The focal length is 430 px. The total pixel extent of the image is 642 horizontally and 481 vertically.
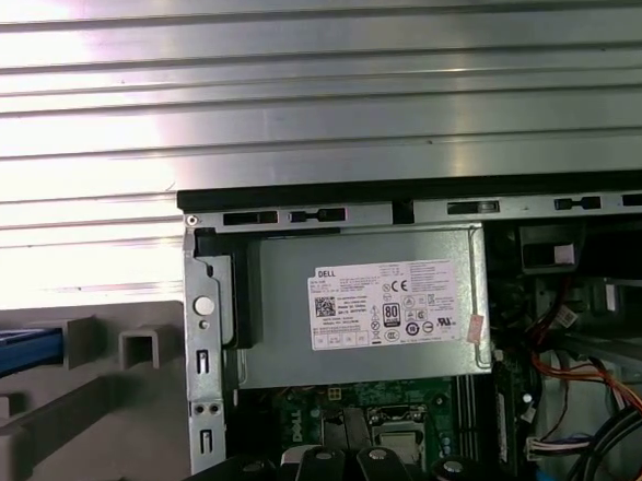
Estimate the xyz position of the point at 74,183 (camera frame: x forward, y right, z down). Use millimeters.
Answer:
(380, -218, -51)

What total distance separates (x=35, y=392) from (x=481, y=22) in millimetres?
513

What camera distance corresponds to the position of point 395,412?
1.155 feet

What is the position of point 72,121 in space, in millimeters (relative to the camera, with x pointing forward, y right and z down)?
(383, -221, -106)

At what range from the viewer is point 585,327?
1.189 ft

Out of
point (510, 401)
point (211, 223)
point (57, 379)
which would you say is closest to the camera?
point (211, 223)

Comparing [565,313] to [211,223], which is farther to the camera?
[565,313]

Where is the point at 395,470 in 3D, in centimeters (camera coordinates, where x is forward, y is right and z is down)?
(10.2, 1.8, 5.6)

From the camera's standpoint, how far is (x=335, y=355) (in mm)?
220

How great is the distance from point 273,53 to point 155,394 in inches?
12.52

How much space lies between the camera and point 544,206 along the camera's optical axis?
0.719 feet

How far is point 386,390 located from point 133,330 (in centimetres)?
20.9

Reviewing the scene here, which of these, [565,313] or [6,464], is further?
[565,313]

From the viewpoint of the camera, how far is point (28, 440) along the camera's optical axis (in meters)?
0.241

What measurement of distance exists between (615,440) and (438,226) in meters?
0.219

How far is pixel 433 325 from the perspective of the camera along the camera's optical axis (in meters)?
0.223

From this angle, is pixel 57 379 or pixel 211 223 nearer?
pixel 211 223

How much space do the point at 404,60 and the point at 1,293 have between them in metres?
0.413

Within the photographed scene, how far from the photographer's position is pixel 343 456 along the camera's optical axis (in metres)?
0.110

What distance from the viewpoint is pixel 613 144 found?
0.398 m

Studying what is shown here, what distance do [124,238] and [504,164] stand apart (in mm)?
347

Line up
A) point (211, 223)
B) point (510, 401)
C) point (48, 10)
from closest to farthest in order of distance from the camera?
point (211, 223) → point (510, 401) → point (48, 10)

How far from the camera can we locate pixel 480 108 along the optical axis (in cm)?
39.7
